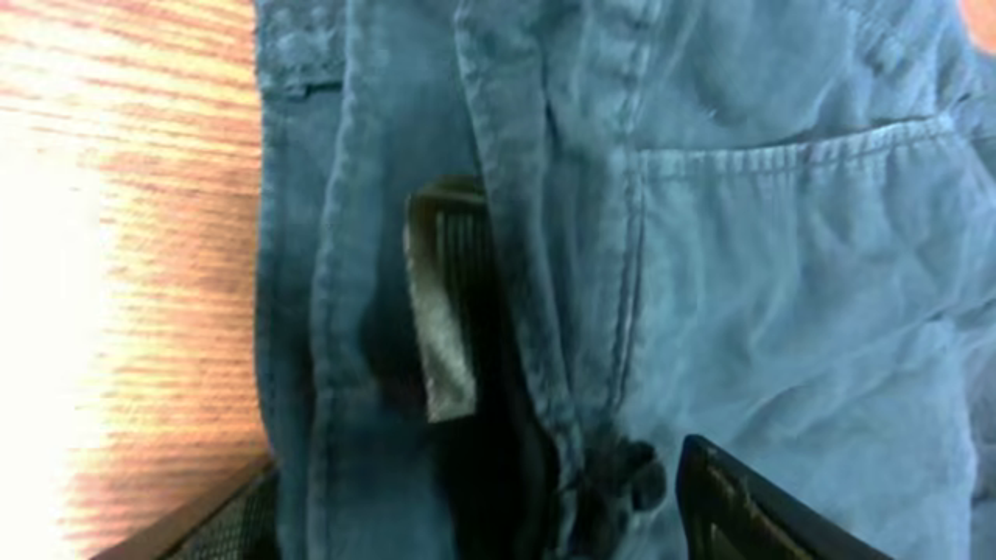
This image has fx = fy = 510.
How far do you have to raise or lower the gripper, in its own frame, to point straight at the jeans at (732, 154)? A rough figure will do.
4 centimeters up.
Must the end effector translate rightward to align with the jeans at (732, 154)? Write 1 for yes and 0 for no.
1
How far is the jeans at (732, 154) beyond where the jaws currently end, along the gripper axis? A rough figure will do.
9 centimeters.
